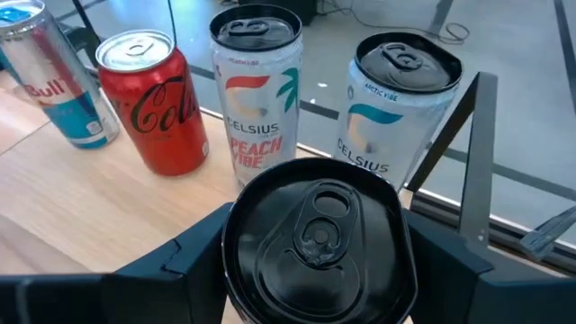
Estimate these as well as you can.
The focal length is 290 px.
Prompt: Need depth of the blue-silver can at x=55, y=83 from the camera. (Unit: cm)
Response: 25.0

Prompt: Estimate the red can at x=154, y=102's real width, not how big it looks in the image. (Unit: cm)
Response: 6.1

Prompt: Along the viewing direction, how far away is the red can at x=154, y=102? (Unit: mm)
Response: 214

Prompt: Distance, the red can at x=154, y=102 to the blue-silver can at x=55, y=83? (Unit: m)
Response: 0.111

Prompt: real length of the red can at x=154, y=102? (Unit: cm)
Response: 12.8

